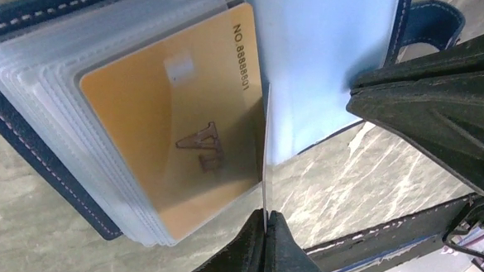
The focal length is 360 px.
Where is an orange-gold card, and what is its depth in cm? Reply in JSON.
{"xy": [174, 95], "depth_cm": 10.8}
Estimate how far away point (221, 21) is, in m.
0.103
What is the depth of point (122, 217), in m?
0.136
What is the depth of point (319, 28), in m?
0.132
